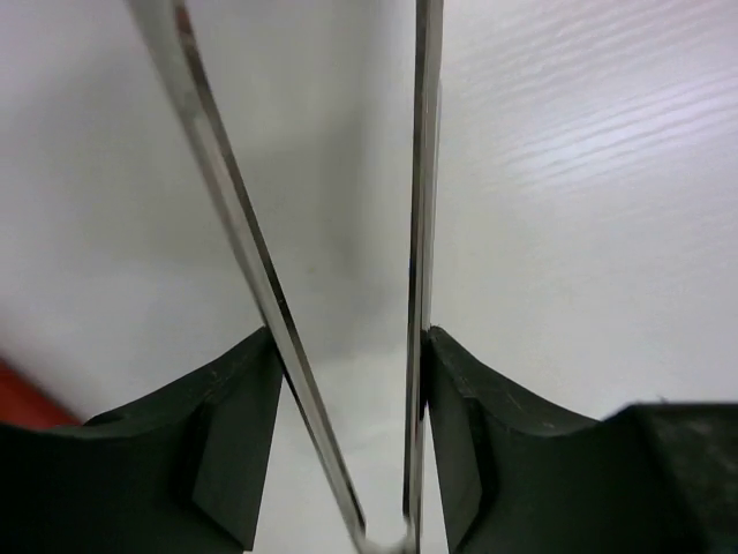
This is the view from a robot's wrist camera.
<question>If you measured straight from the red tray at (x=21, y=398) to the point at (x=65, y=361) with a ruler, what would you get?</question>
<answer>2.9 centimetres or so.</answer>
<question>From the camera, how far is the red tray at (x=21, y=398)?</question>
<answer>20.6 centimetres from the camera.</answer>
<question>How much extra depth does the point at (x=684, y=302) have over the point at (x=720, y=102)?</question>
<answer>About 4.6 centimetres.</answer>
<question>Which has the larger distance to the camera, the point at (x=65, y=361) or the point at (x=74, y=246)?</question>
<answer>The point at (x=65, y=361) is the more distant one.</answer>
